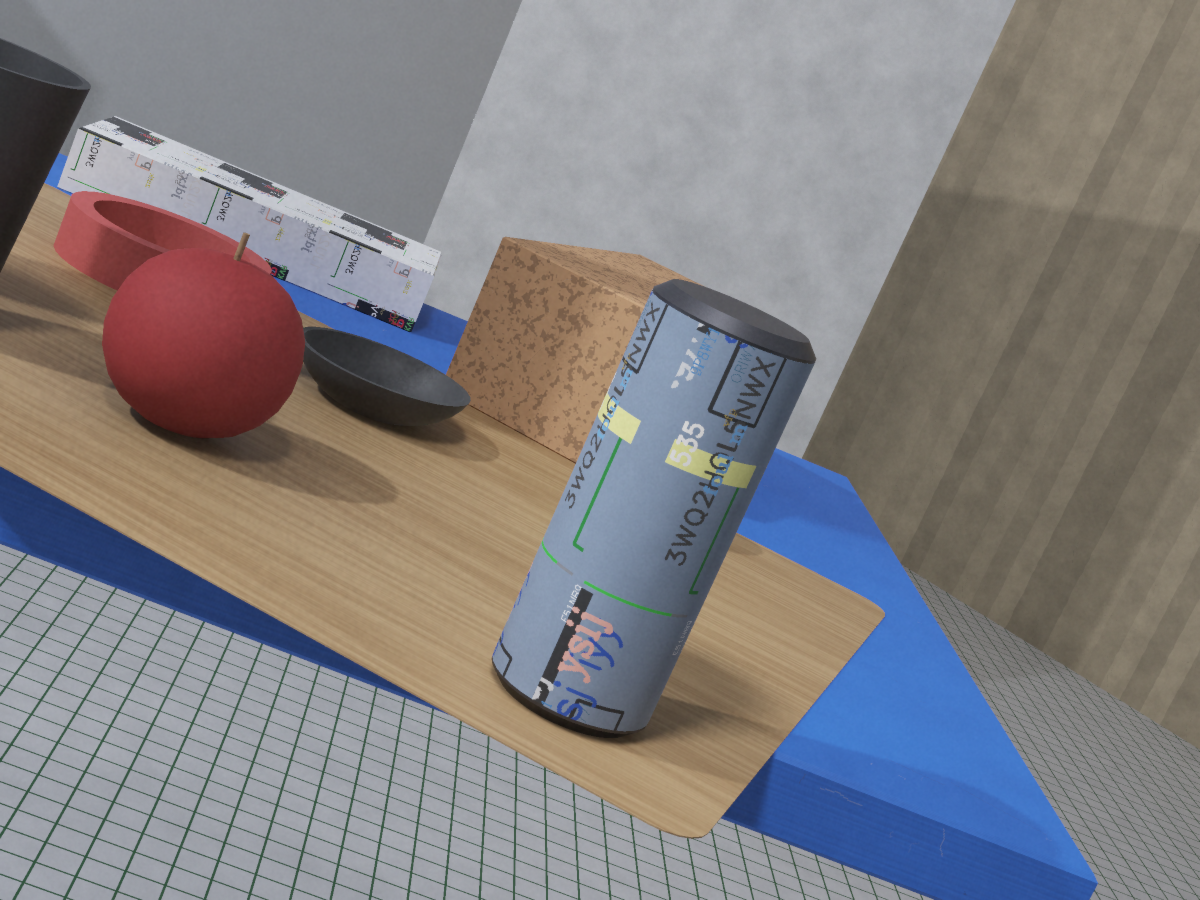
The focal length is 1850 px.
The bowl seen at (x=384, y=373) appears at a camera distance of 84.0 cm.
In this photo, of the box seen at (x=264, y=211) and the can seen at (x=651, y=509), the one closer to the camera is the can.
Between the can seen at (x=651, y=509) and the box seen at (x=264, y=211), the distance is 50.2 cm.
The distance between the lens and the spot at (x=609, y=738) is 56.3 cm.
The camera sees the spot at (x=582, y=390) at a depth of 86.7 cm.
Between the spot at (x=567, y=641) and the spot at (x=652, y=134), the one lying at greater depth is the spot at (x=652, y=134).
